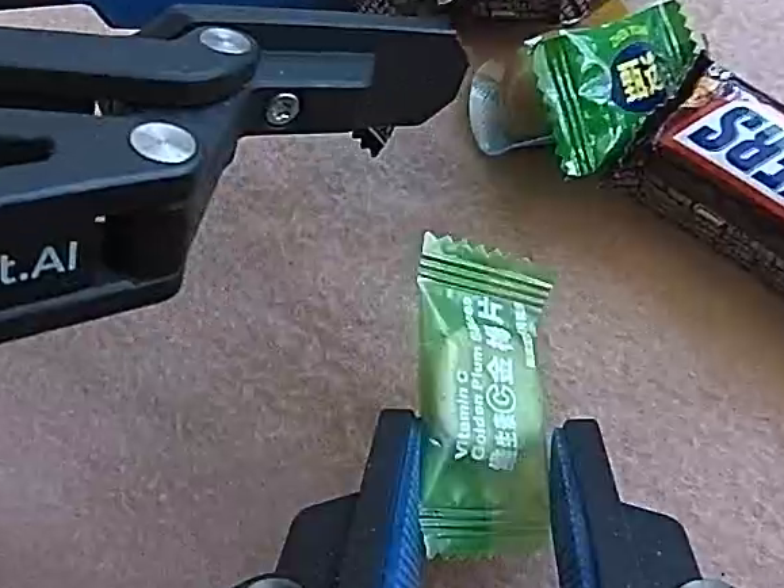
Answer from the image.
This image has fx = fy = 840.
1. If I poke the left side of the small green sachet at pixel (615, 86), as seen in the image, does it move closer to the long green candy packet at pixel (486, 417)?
No.
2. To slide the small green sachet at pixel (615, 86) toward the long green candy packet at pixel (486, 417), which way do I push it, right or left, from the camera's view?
Left.
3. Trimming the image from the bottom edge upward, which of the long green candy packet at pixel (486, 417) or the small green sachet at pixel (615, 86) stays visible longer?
The small green sachet.
